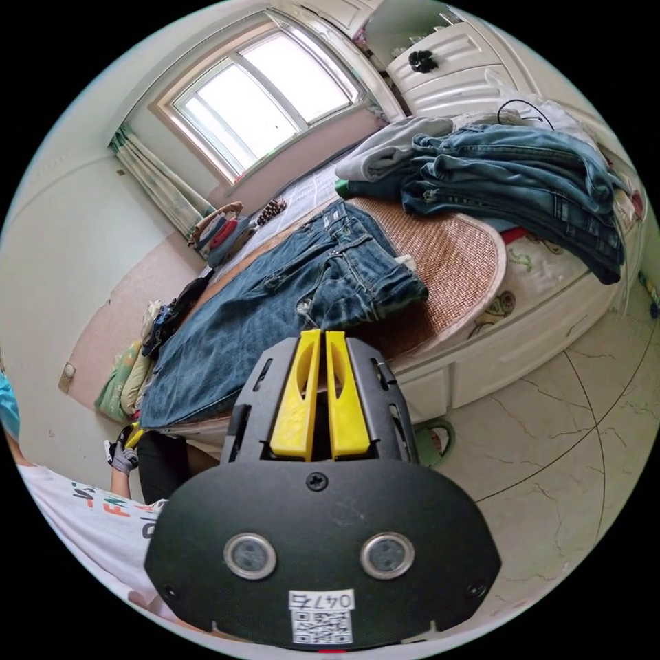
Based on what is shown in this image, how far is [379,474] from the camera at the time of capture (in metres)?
0.05

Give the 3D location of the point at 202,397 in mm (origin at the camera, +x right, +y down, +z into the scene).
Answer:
(-382, 173, 476)

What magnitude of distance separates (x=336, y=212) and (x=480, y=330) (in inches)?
24.81

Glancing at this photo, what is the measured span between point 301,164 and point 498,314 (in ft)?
10.78

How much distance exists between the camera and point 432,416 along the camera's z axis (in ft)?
2.44

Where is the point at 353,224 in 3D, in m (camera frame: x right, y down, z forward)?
(0.051, -0.282, 0.435)

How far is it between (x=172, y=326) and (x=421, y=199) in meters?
1.81

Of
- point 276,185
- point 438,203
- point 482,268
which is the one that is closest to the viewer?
point 482,268

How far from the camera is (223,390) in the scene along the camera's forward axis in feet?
1.39

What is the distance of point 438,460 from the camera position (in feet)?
2.17

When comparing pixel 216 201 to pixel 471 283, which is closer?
pixel 471 283

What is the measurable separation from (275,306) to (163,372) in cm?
89.9

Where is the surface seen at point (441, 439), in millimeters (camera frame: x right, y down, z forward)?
(479, 451, 712)

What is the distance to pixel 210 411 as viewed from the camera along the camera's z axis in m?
0.44

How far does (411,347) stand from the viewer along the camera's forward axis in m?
0.26

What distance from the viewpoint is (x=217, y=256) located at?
53.74 inches

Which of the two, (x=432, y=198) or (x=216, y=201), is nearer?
(x=432, y=198)

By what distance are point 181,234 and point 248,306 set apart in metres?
3.45

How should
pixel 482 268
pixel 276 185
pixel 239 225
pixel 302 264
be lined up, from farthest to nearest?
1. pixel 276 185
2. pixel 239 225
3. pixel 302 264
4. pixel 482 268

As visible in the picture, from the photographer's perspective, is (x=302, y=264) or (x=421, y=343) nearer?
(x=421, y=343)

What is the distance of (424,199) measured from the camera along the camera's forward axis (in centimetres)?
37.7

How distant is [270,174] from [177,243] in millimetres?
1869

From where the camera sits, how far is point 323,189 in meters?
1.18
